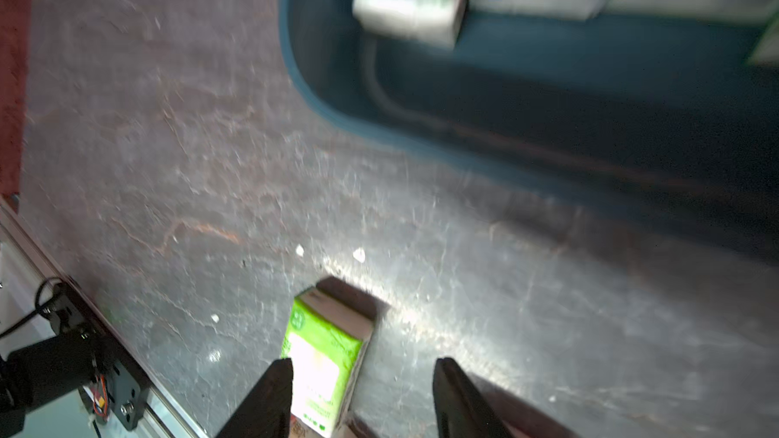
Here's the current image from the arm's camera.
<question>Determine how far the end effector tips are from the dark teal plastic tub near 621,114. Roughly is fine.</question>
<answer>0.15 meters</answer>
